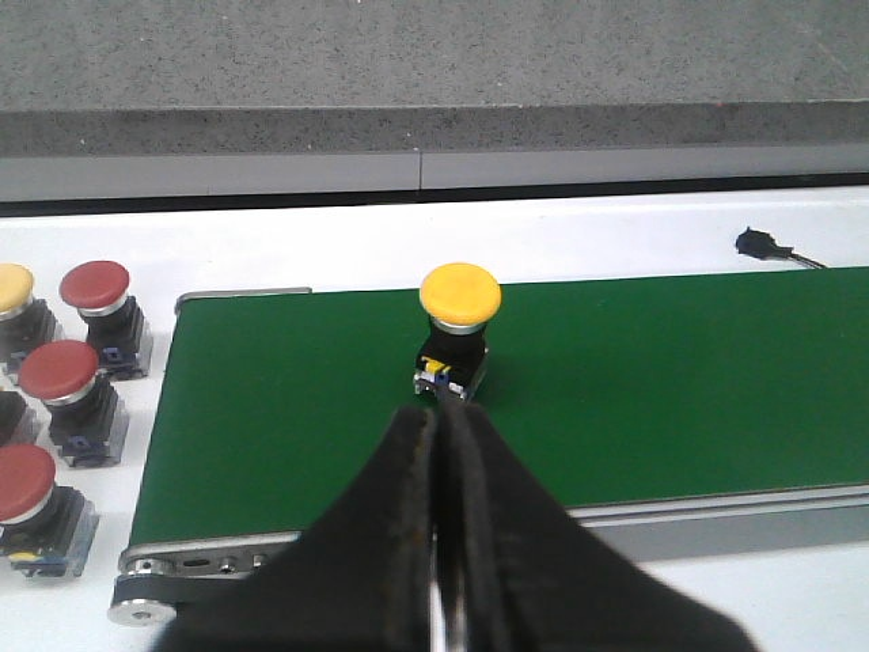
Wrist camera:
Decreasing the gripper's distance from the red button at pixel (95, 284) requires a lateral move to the left.
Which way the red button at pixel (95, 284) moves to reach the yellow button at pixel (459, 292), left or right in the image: right.
